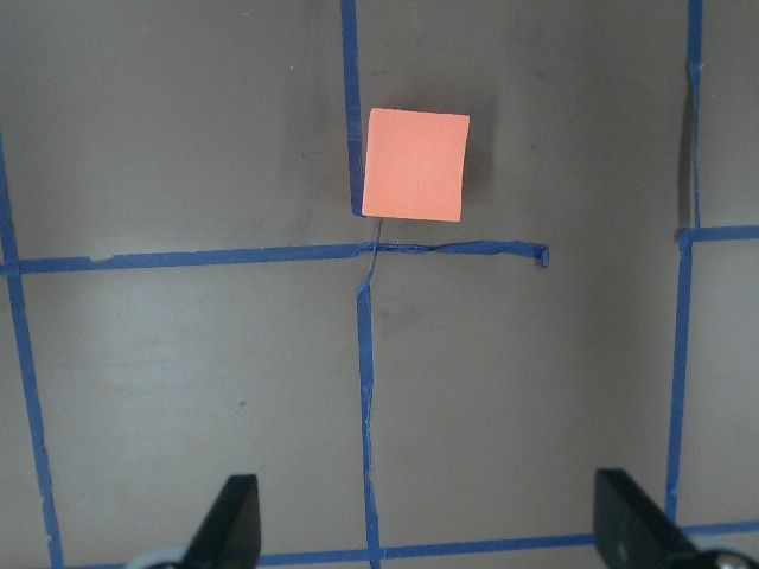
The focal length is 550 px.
The orange block located at column 415, row 148 measures 5.7cm across.
